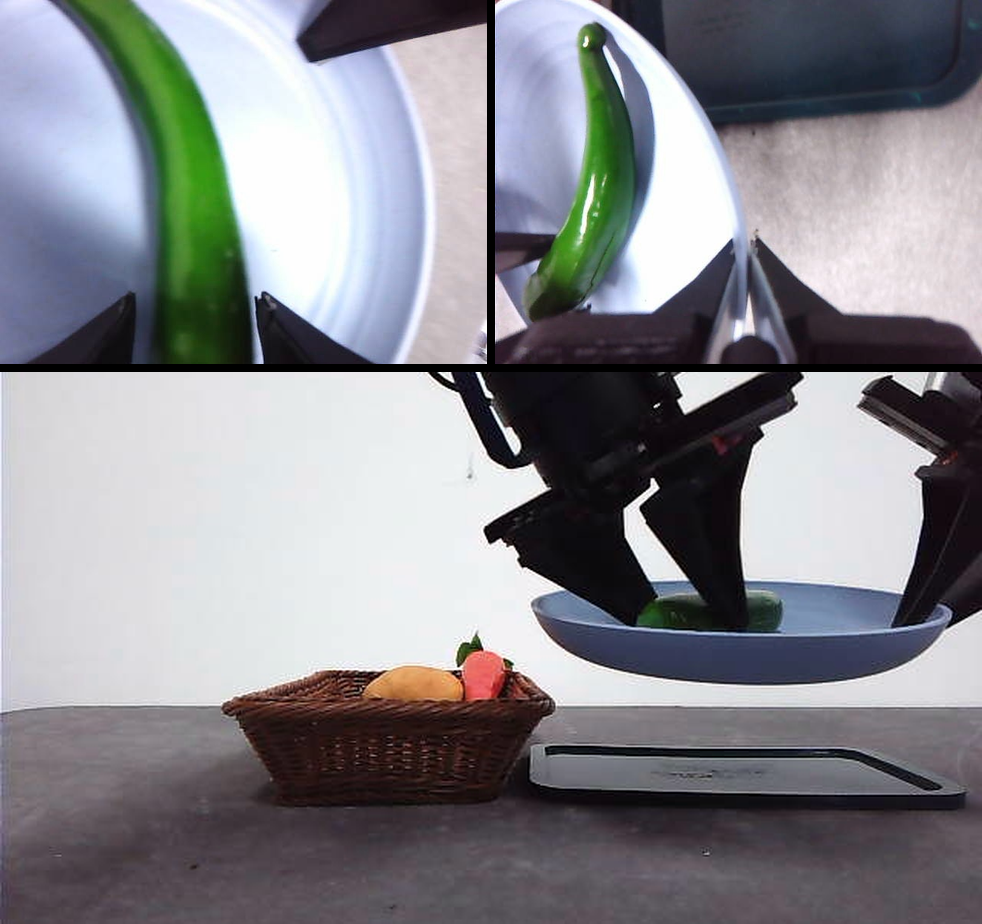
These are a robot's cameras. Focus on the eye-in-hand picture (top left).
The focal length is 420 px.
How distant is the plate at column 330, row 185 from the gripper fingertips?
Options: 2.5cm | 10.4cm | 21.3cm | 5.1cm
10.4cm
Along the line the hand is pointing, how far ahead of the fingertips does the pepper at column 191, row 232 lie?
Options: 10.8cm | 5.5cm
5.5cm
